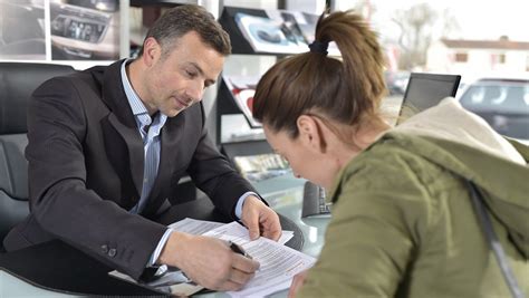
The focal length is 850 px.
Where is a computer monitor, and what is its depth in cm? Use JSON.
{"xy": [426, 92], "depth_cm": 298.1}
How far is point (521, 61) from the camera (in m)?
4.03
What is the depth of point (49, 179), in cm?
223.8
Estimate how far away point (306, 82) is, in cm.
179.0
